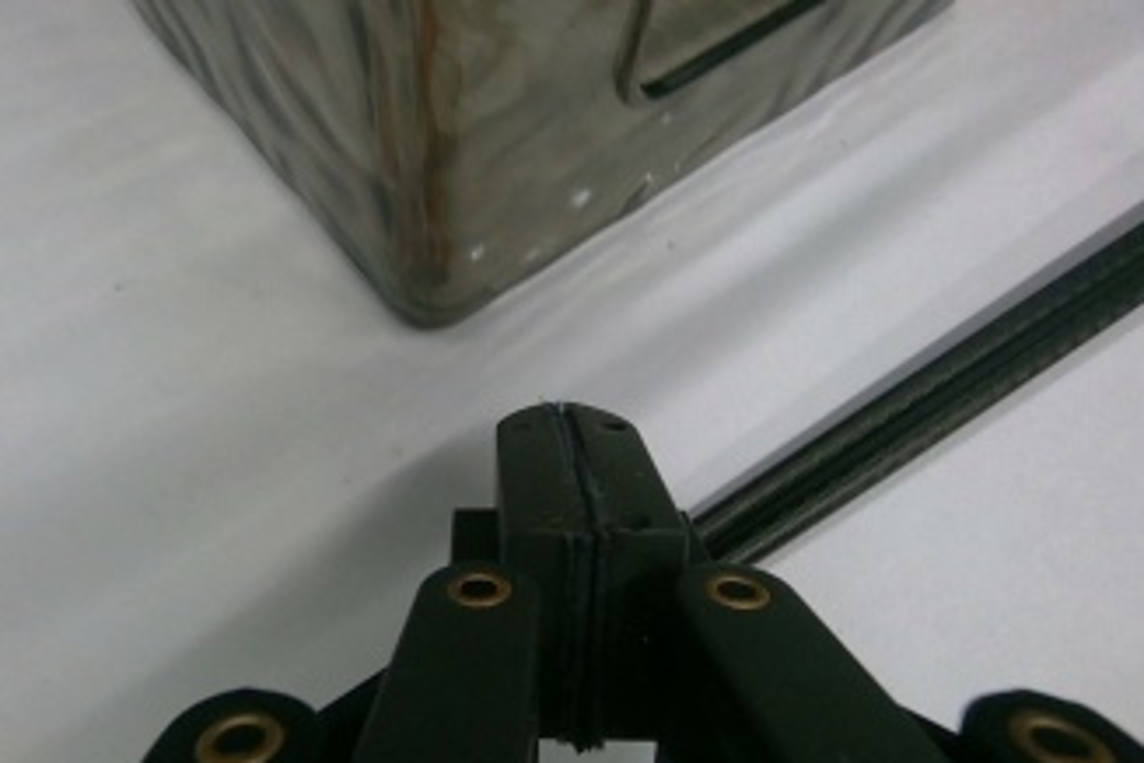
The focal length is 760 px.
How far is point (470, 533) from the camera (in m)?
0.08
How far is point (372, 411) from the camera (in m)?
0.12
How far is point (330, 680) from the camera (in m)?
0.10
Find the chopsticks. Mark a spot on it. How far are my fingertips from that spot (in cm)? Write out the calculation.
Where the fingertips would meet: at (562, 463), depth ≈ 11.2 cm
Chopsticks: at (960, 376), depth ≈ 12.9 cm
Ahead = object depth − fingertip depth = 12.9 − 11.2 = 1.7 cm
Right of the fingertips ≈ 7.0 cm
Down from the fingertips ≈ -1.4 cm
Distance = √(ahead² + right² + down²) = √(1.7² + 7.0² + (-1.4)²) = 7.3 cm
